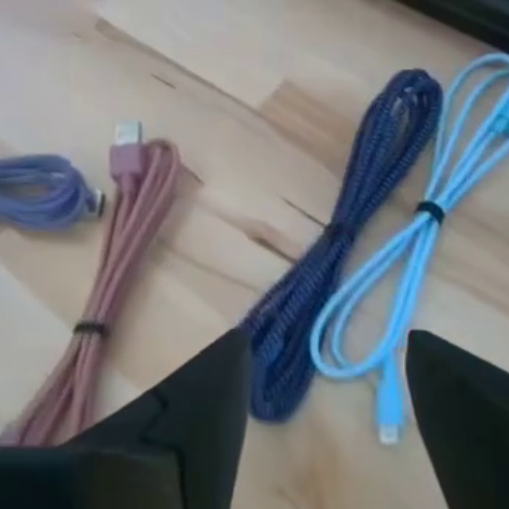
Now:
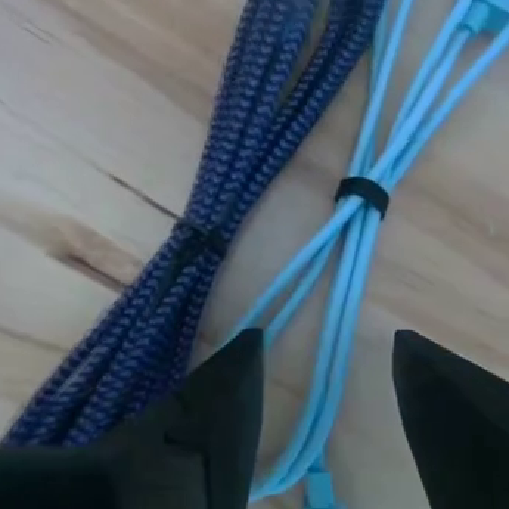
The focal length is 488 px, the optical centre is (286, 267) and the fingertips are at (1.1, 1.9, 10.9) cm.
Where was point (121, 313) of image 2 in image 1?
[295, 272]
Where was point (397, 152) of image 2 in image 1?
[451, 191]
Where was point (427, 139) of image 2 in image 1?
[468, 186]
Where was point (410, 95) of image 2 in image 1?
[459, 163]
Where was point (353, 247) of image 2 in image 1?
[421, 241]
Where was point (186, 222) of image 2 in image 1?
[327, 222]
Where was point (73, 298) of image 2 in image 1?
[261, 261]
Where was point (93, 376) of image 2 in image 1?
[279, 306]
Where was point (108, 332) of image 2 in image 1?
[288, 282]
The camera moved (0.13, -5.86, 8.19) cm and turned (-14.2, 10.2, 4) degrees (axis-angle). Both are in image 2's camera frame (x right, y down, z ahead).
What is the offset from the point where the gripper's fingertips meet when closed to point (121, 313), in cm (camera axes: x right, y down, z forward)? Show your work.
Match in image 1: (295, 272)
Lens distortion: small
Corrected for the turn = (295, 272) rotated by (14.2, -10.2, -4) degrees = (202, 150)
Parallax in y = 150 - 313 = -163 px
Pixels from centre = 150 - 267 = -117 px
Depth = (focal length * move down - pixels from centre * move ahead) / parallax = (488 * (-5.86) - (-117) * 8.19) / (-163) = (-2859.68 - (-958.23)) / (-163) = -1901.45 / (-163) = 11.7 cm
Right of the camera = (x - centre x) * depth / focal length = (121 - 286) * 11.7 / 488 = -4.0 cm
Down from the camera = (y - centre y) * depth / focal length = (313 - 267) * 11.7 / 488 = 1.1 cm
From the fingertips = (right, down, depth) - fingertips = (-4.0, 1.1, 11.7) - (1.1, 1.9, 10.9) = (-5.1, -0.8, 0.8) cm
Between the fingers? no
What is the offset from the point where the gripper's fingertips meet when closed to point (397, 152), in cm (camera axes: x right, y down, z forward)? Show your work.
Match in image 1: (451, 191)
Lens distortion: small
Corrected for the turn = (451, 191) rotated by (14.2, -10.2, -4) degrees = (357, 57)
Parallax in y = 57 - 152 = -95 px
Pixels from centre = 57 - 267 = -210 px
Depth = (focal length * move down - pixels from centre * move ahead) / parallax = (488 * (-5.86) - (-210) * 8.19) / (-95) = (-2859.68 - (-1719.9)) / (-95) = -1139.78 / (-95) = 12.0 cm
Right of the camera = (x - centre x) * depth / focal length = (397 - 286) * 12.0 / 488 = 2.7 cm
Down from the camera = (y - centre y) * depth / focal length = (152 - 267) * 12.0 / 488 = -2.8 cm
From the fingertips = (right, down, depth) - fingertips = (2.7, -2.8, 12.0) - (1.1, 1.9, 10.9) = (1.6, -4.7, 1.1) cm
Between the fingers? no
